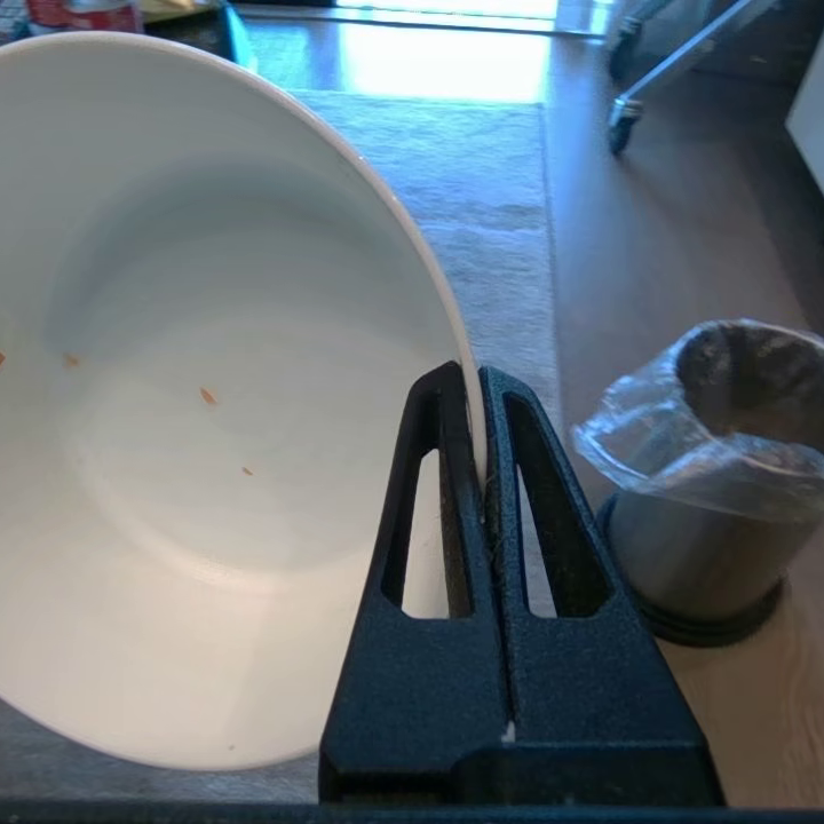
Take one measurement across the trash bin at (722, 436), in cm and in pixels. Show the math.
Actual size ≈ 23.9 cm
Edges: (657, 356), (807, 540)
Size in pixels = √((807 - 657)² + (540 - 356)²) = 237 px
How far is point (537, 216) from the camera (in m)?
1.396
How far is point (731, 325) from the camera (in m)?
0.753
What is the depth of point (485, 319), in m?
1.196
